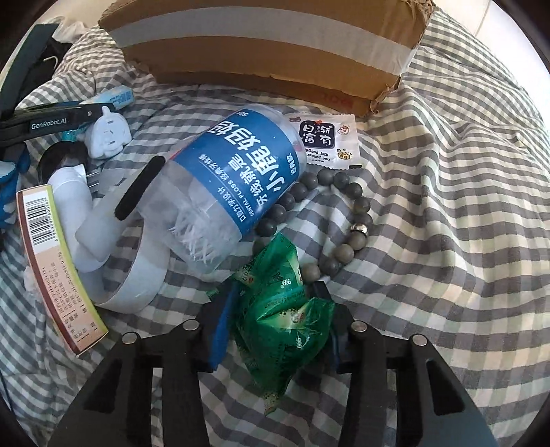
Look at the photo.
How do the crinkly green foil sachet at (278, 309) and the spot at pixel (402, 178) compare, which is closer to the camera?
the crinkly green foil sachet at (278, 309)
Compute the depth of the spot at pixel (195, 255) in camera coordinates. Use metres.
0.100 m
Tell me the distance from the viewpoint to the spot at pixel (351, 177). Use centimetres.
14.3 cm
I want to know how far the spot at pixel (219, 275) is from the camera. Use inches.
4.9 in
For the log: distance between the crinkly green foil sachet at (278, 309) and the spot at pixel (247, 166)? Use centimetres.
6.8 cm
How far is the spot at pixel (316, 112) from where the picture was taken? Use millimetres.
170 mm
